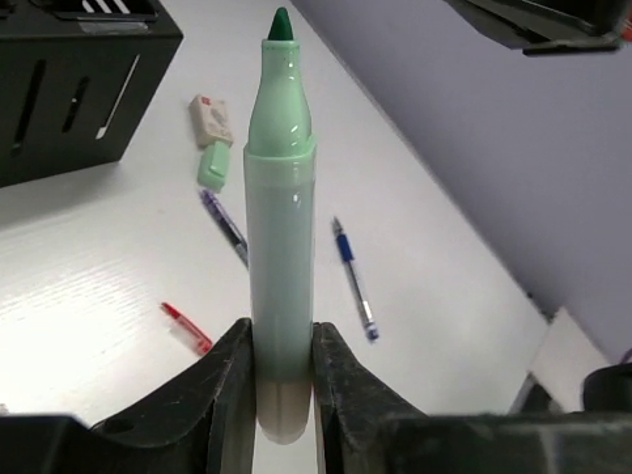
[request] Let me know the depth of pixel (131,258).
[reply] About 372 millimetres.
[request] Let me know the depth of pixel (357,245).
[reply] About 543 millimetres.
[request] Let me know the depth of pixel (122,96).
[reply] About 346 millimetres.
